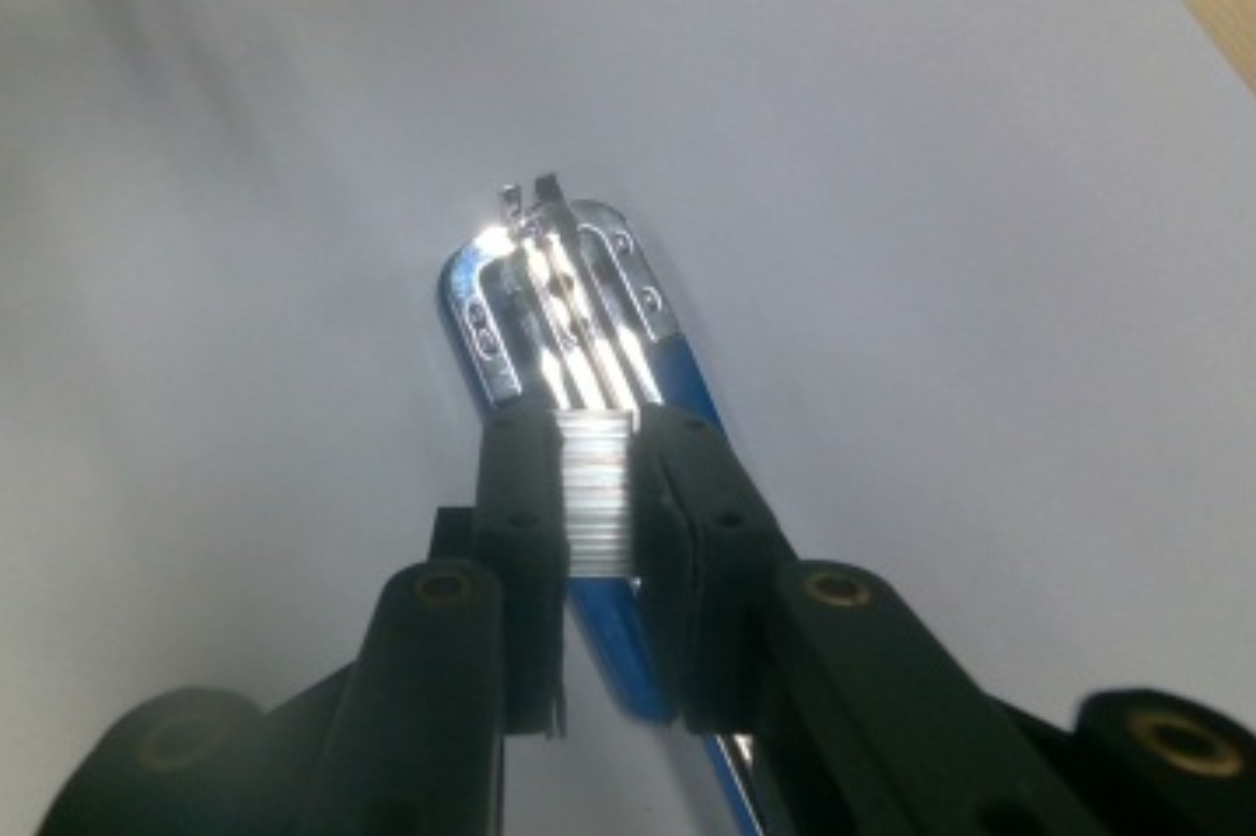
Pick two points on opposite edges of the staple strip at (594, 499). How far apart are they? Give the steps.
Physical size ≈ 2.2 cm
Opposite edges: (594, 411), (594, 575)
Size in pixels = 575 − 411 = 164 px
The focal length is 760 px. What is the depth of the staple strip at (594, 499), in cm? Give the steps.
Distance = focal length × physical size ÷ size in pixels = 760 × 2.2 ÷ 164 = 10.2 cm
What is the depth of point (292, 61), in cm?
24.0
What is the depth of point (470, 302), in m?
0.200
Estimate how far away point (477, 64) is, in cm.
23.7
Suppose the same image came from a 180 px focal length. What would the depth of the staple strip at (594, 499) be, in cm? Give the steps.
Distance = focal length × physical size ÷ size in pixels = 180 × 2.2 ÷ 164 = 2.4 cm
